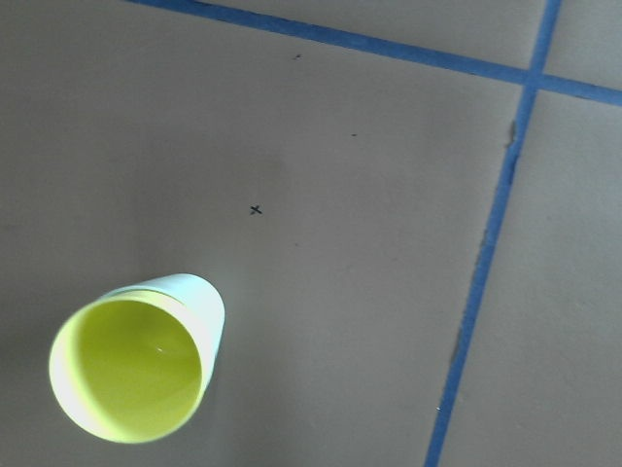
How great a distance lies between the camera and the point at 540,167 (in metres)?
0.310

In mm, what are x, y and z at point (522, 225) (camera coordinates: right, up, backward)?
(147, 5, -314)

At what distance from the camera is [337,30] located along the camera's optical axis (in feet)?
0.980

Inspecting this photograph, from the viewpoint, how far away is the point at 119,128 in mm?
305

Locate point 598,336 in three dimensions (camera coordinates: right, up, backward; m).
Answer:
(0.206, -0.075, -0.323)

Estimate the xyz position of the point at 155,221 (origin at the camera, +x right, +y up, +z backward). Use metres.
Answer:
(-0.108, 0.007, -0.312)

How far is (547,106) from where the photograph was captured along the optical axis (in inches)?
12.02

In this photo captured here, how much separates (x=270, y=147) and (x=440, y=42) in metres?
0.133

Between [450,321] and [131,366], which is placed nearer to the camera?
[131,366]

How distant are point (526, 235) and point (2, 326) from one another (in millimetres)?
377

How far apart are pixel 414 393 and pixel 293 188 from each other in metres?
0.172

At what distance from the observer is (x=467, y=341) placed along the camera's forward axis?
0.323m

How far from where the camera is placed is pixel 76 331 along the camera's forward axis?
0.232 m

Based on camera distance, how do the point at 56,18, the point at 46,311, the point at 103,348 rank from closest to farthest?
the point at 103,348 → the point at 56,18 → the point at 46,311

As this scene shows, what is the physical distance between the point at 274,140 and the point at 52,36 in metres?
0.162

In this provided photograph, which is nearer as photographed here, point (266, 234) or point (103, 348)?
point (103, 348)

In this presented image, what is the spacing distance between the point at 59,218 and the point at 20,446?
0.567 ft

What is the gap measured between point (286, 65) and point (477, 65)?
129mm

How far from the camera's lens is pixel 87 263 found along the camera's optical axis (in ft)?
1.033

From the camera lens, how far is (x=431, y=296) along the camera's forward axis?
1.047ft

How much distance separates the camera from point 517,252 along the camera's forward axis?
316 mm

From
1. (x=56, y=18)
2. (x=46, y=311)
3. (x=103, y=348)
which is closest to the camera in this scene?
(x=103, y=348)
